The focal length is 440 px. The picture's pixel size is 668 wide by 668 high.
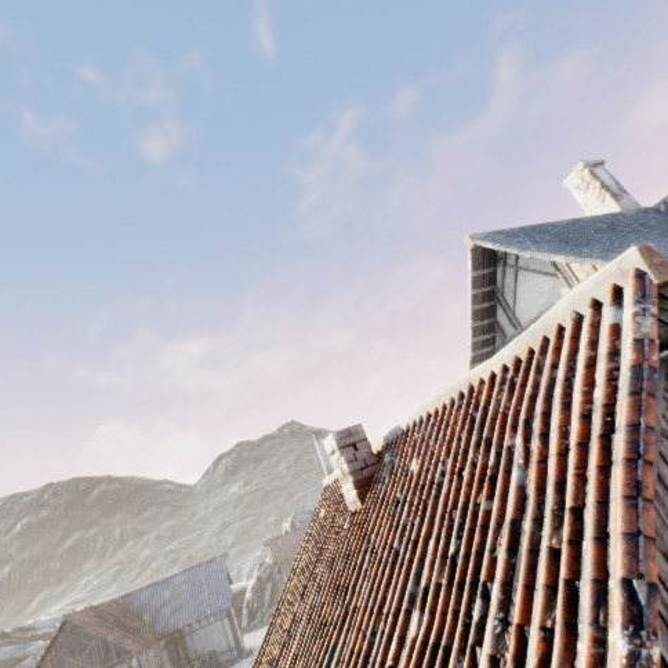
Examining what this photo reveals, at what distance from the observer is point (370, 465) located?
21.9 feet

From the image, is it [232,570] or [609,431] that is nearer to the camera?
[609,431]

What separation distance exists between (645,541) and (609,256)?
316 inches

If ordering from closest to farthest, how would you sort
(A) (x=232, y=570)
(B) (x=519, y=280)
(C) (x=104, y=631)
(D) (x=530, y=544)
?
1. (D) (x=530, y=544)
2. (B) (x=519, y=280)
3. (C) (x=104, y=631)
4. (A) (x=232, y=570)

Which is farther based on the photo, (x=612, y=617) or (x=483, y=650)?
(x=483, y=650)

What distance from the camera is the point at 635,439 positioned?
2.53 meters

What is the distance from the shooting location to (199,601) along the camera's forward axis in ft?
85.7

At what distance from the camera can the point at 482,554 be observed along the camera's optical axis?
322cm

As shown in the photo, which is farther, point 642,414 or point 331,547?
point 331,547

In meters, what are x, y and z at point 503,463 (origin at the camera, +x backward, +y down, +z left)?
(-3.54, 1.05, -1.33)

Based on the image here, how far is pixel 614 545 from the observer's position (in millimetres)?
2290

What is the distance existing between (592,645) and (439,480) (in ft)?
7.96

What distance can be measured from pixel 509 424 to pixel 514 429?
0.06 meters

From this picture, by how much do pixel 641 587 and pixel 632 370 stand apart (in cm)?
128

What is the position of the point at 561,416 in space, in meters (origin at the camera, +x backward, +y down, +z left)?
(-3.23, 0.61, -1.60)

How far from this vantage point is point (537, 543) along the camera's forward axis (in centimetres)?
280

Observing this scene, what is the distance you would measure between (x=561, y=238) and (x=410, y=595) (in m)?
9.74

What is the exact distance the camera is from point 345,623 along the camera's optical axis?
4.81 m

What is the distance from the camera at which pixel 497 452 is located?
3.76 metres

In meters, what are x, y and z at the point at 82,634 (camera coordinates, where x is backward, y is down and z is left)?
(-20.14, 15.20, 12.72)

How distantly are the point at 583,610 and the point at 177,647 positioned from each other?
30.9 m

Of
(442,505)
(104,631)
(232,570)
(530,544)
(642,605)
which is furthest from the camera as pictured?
(232,570)

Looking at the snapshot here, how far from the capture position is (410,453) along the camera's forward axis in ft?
18.3
